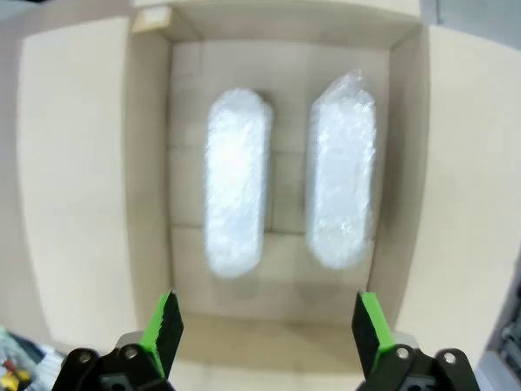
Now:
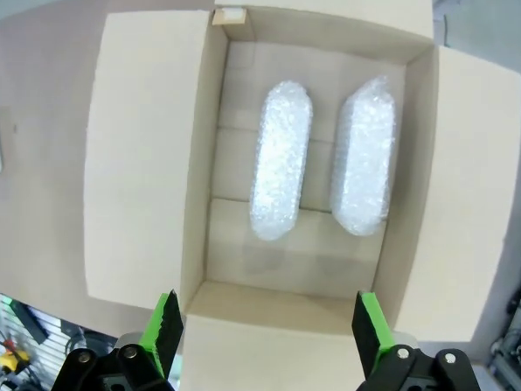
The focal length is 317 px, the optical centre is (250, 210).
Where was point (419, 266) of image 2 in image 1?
[409, 304]
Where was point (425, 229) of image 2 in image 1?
[416, 262]
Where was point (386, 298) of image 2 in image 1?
hidden
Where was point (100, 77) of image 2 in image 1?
[24, 111]
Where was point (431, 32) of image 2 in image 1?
[417, 8]
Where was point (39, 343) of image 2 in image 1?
[37, 363]
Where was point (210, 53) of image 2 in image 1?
[141, 65]
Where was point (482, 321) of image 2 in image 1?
hidden
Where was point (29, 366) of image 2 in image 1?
[31, 385]
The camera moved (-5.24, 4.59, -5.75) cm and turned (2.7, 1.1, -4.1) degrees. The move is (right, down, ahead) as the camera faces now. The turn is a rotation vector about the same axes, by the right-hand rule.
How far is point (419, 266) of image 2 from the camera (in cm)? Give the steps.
Match in image 1: (409, 304)
Lens distortion: too large to triangulate
Estimated depth ≈ 31.2 cm
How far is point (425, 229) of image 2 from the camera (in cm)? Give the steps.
Match in image 1: (416, 262)
Lens distortion: too large to triangulate
Estimated depth ≈ 30.4 cm
